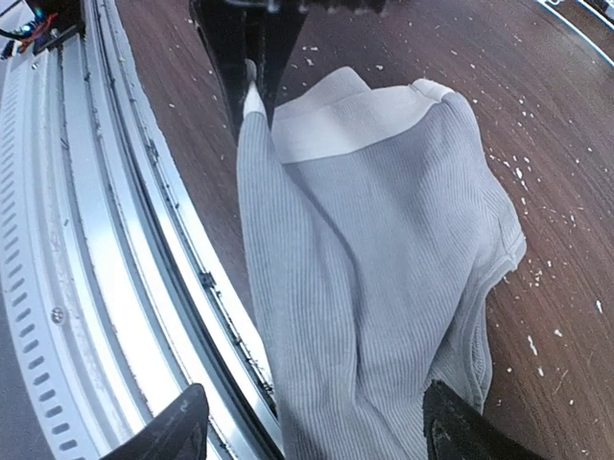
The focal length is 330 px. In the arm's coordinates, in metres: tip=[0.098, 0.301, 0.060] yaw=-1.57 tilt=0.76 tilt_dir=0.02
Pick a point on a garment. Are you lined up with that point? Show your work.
Garment: at (382, 232)
Going straight down, the gripper lands at: (317, 387)
Error right in the image: about 0.034 m
Error up in the image: about 0.073 m
Image right, in the arm's axes = (cos(yaw), sin(yaw)) = (cos(-1.57), sin(-1.57)) = (0.001, -1.000)
Image up, in the arm's axes = (-sin(yaw), cos(yaw)) = (1.000, 0.001)
Move = error right * image right + error up * image up = 0.034 * (0.001, -1.000) + 0.073 * (1.000, 0.001) = (0.073, -0.034) m
Goal = tip + move = (0.098, 0.301) + (0.073, -0.034) = (0.171, 0.267) m
Length of the move = sqrt(0.073^2 + (-0.034)^2) = 0.081 m
Lined up (within 0.02 m)? 0.081 >= 0.02, so no
